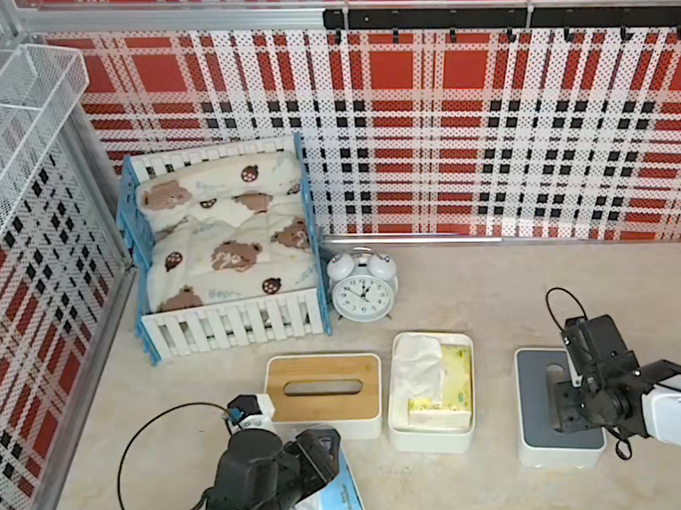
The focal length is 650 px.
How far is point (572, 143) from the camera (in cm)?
112.8
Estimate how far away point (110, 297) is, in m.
1.222
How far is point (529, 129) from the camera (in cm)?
110.6
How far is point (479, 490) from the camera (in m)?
0.928
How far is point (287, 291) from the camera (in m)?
1.050
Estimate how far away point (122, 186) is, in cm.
107.8
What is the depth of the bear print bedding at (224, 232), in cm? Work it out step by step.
Endpoints: (213, 163), (236, 300)
True span ≈ 24.0 cm
Span in pixels = √((236 − 213)² + (300 − 163)²) = 139 px
Distance = focal length × true span / span in pixels = 650 × 24.0 / 139 = 112.2 cm
